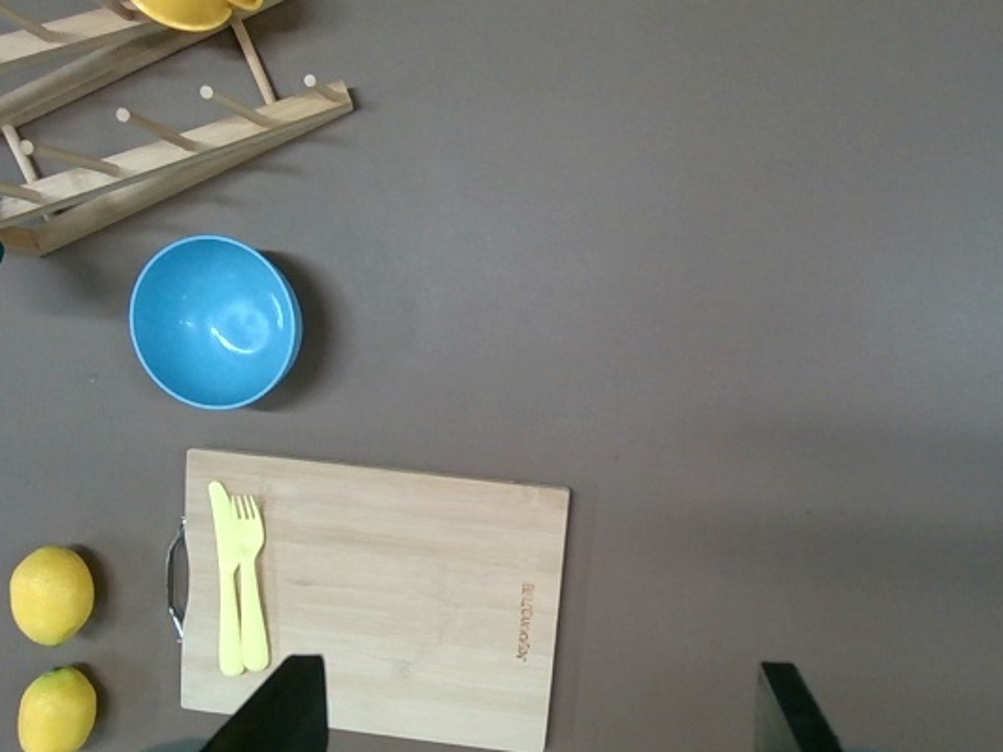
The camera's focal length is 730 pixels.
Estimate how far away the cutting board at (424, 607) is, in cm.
64.1
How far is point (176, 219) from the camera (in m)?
0.613
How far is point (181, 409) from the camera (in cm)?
63.1
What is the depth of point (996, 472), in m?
0.606
